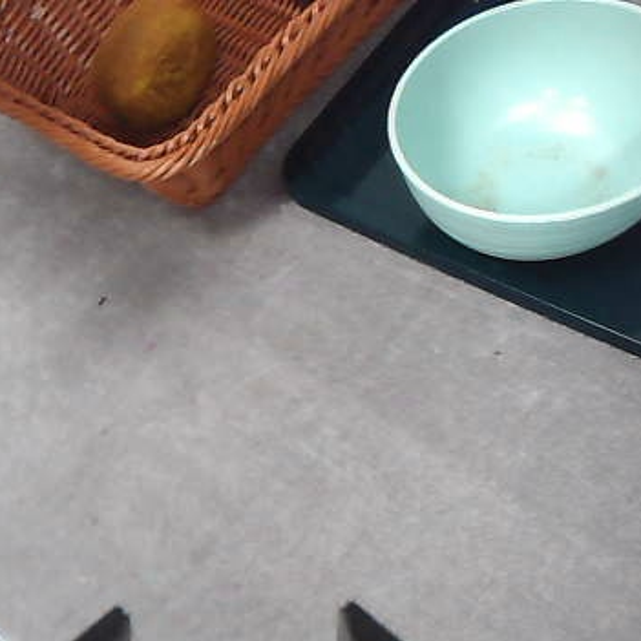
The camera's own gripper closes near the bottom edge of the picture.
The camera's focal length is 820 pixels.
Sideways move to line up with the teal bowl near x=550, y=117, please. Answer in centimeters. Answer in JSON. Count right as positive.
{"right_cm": 14.6}
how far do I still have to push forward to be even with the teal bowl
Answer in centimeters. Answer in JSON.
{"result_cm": 30.2}
